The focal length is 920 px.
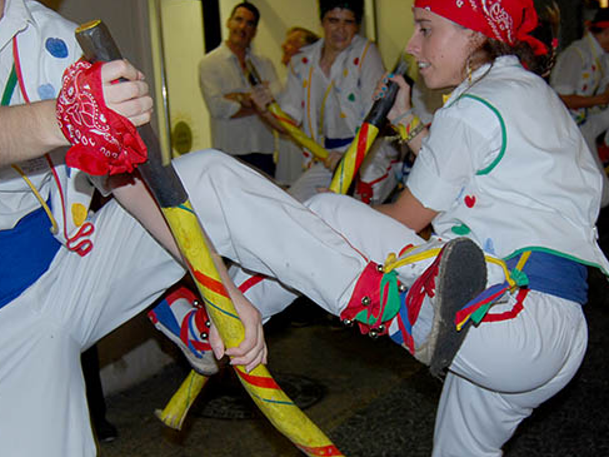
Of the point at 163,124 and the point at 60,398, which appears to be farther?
the point at 163,124

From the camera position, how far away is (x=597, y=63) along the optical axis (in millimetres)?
8081

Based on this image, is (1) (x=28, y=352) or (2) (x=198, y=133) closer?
(1) (x=28, y=352)

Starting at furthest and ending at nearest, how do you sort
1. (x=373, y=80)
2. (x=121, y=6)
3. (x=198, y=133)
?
(x=198, y=133) → (x=373, y=80) → (x=121, y=6)

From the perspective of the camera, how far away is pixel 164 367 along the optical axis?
18.9 ft

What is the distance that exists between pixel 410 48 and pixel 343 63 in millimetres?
3831

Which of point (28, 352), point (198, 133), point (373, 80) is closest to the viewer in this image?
point (28, 352)

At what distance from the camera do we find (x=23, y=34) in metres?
2.45

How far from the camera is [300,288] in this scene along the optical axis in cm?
241

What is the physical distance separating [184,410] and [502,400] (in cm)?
110

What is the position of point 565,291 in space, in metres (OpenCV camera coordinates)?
(0.72, 0.17, 2.47)

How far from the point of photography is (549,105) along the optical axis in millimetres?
2569

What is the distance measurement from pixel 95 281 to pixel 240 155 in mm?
4767

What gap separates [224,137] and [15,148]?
534cm

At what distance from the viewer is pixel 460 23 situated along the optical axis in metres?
2.68

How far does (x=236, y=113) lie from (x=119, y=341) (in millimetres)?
2320

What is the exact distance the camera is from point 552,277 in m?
2.44

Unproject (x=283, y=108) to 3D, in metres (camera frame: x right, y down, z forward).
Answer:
(-0.16, -0.90, 6.99)

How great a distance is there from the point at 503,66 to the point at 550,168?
37 cm

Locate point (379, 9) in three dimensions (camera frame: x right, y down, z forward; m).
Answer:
(0.89, -2.59, 10.92)

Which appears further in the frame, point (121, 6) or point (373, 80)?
point (373, 80)

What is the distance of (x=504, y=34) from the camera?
271 cm

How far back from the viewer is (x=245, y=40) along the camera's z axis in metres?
6.95
